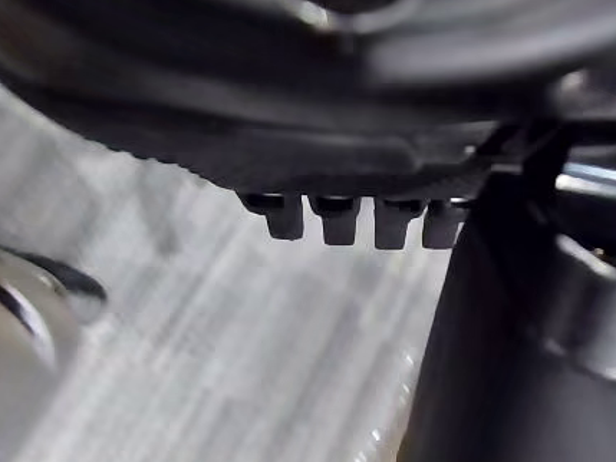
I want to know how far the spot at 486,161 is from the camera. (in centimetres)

approx. 6.0 cm

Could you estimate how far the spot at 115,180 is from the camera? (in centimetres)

approx. 60.6 cm

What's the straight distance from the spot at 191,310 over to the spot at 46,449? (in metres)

approx. 0.235 m

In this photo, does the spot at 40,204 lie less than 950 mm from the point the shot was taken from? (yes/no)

yes

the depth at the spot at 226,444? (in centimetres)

approx. 65.3 cm

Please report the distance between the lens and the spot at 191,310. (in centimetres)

approx. 63.7 cm

